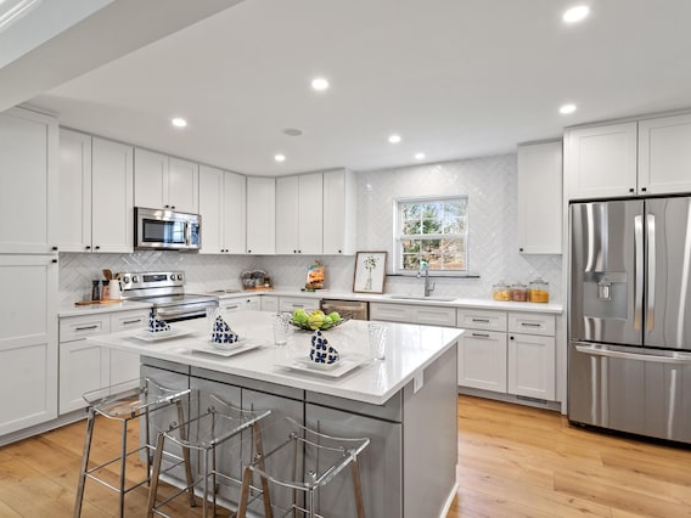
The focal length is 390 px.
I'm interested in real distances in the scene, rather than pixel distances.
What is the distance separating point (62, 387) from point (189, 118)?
241 centimetres

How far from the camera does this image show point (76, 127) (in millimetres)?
3387

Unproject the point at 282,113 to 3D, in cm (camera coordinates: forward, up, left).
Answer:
(309, 116, 50)

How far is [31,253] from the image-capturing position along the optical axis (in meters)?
2.93

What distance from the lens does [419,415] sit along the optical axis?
5.80 ft

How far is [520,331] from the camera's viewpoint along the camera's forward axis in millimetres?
3596

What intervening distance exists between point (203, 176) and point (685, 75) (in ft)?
14.7

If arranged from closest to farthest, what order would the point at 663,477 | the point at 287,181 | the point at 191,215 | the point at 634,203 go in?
the point at 663,477
the point at 634,203
the point at 191,215
the point at 287,181

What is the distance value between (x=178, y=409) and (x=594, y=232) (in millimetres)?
3267

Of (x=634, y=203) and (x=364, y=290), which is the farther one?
(x=364, y=290)

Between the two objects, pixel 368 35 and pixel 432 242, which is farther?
pixel 432 242

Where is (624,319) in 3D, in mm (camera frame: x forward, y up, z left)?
(3026, -468, -2172)

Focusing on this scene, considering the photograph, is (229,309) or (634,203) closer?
(634,203)

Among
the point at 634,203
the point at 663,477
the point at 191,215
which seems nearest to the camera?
the point at 663,477

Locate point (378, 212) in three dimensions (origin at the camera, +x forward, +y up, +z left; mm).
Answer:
(5007, 606, -432)

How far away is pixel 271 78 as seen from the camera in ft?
8.17

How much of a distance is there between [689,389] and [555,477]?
1.29 meters

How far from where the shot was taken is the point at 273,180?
5.38 m

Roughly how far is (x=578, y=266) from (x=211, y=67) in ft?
10.2

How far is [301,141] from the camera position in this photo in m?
3.83

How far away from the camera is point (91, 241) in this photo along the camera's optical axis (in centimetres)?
359

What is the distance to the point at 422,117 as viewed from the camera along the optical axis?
3154 millimetres

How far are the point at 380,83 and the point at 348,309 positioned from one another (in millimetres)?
2624
